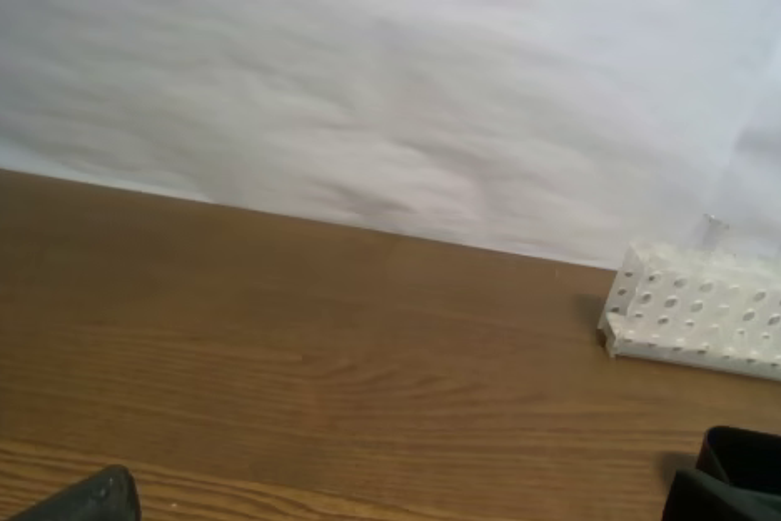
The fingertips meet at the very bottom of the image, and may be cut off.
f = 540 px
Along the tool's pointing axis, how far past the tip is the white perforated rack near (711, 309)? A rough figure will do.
The forward offset of the white perforated rack near (711, 309) from the gripper's fingertips along the tool axis is 34 centimetres.
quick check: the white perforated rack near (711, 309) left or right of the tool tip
From the hand's current position, the white perforated rack near (711, 309) is to the right.
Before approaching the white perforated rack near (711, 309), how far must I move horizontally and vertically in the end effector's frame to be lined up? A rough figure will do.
The alignment correction needed for the white perforated rack near (711, 309) in the gripper's frame is 24 centimetres right and 13 centimetres down.
